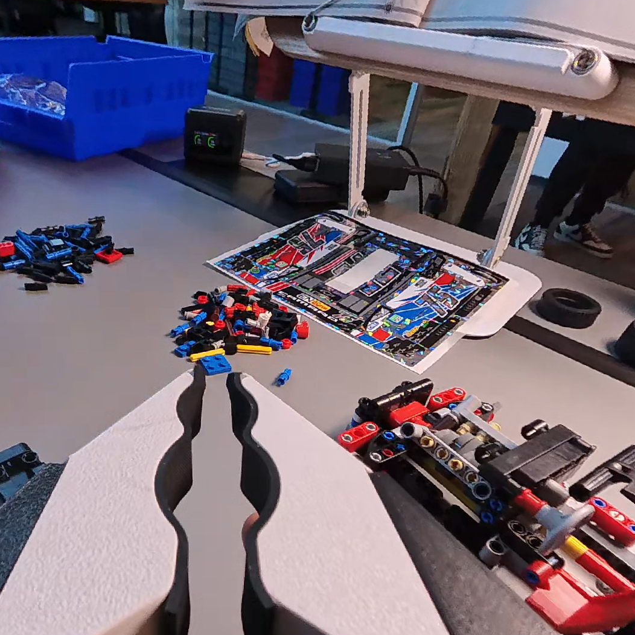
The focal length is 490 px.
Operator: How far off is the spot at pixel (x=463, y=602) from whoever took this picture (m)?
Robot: 0.069
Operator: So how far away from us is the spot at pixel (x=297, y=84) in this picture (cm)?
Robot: 520.4
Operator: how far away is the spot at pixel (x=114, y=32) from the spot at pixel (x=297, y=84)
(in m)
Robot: 2.175
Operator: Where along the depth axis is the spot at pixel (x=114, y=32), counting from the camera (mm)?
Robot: 3321
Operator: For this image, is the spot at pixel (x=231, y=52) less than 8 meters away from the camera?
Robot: yes
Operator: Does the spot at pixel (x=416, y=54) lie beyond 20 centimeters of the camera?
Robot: yes
